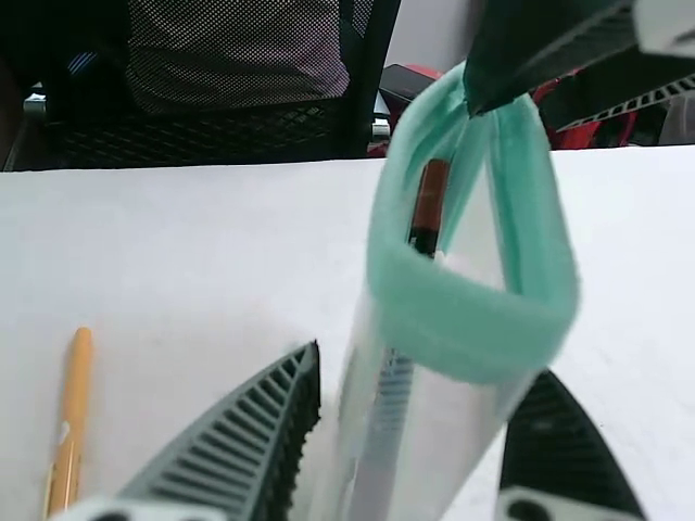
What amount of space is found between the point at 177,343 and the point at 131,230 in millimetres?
123

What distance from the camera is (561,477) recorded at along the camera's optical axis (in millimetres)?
83

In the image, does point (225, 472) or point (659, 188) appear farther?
point (659, 188)

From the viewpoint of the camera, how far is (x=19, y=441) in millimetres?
265

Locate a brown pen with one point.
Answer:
(429, 207)

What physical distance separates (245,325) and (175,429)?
0.078 metres

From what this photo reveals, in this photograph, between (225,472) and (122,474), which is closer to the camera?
(225,472)

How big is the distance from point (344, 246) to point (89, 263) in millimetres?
188

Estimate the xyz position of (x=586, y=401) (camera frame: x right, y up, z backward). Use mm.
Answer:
(141, -82, -292)

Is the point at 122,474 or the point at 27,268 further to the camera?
the point at 27,268

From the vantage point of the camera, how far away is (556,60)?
108 millimetres

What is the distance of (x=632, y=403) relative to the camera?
29.2 cm

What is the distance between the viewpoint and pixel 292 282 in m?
0.353

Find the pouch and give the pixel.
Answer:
(467,327)

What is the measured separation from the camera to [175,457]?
0.089 m

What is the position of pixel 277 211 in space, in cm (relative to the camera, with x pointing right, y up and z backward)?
(-6.0, 4.3, -41.0)

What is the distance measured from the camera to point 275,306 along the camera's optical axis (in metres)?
0.336

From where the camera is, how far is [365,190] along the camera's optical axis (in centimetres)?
43.3

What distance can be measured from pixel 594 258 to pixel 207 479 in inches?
14.37

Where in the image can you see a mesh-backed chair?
[240,65]
